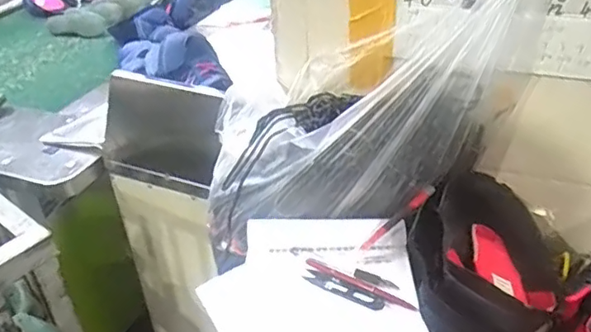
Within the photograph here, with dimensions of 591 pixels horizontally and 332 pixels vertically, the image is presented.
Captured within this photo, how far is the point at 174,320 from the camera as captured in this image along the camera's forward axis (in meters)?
1.388

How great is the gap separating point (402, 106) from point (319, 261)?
0.673ft

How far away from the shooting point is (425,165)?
0.656 metres

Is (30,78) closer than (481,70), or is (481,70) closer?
(481,70)

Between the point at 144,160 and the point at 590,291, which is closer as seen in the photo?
the point at 590,291

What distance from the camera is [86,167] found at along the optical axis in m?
1.149

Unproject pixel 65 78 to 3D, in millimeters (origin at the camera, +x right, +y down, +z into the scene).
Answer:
(-642, -245, 1585)

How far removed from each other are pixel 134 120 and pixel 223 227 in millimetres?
492

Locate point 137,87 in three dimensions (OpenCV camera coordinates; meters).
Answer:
(-0.304, -0.150, 1.093)

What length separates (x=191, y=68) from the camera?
3.293 feet

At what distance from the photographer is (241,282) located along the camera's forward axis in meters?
0.664

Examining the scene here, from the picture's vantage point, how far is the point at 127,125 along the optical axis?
115.9 cm

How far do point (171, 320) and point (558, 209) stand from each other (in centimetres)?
97.8

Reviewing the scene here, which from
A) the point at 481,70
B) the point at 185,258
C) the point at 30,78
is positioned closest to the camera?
the point at 481,70

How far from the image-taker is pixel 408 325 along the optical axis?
1.952ft

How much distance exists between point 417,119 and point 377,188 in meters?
0.102

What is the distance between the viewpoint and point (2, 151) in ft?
4.098

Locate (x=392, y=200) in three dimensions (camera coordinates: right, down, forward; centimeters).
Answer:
(11.7, 4.1, 68.7)

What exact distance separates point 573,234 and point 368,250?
0.888 feet

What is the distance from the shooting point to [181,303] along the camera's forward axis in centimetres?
131.7

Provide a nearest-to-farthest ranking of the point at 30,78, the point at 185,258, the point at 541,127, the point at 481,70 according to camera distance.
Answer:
1. the point at 481,70
2. the point at 541,127
3. the point at 185,258
4. the point at 30,78

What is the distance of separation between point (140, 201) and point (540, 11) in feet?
2.746

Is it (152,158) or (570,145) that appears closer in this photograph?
(570,145)
